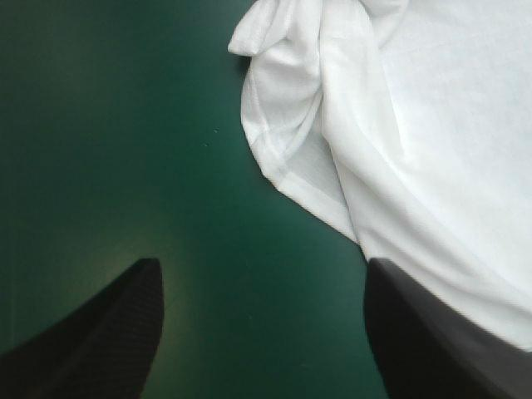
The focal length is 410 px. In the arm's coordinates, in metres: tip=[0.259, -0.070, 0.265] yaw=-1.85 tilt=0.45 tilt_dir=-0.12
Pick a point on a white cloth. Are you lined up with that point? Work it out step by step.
White cloth: at (386, 108)
Going straight down, the gripper lands at: (284, 241)
Offset right in the image ≈ 0.078 m
Offset up in the image ≈ 0.096 m
Image right, in the arm's axes = (cos(yaw), sin(yaw)) = (cos(-1.85), sin(-1.85)) = (-0.276, -0.961)
Image up, in the arm's axes = (-sin(yaw), cos(yaw)) = (0.961, -0.276)
Move = offset right × image right + offset up × image up = 0.078 × (-0.276, -0.961) + 0.096 × (0.961, -0.276) = (0.071, -0.101) m
Target = tip + move = (0.259, -0.070) + (0.071, -0.101) = (0.330, -0.171) m
Length of the move = √(0.071² + (-0.101)²) = 0.123 m
Lined up (within 0.02 m)? 0.123 ≥ 0.02, so no
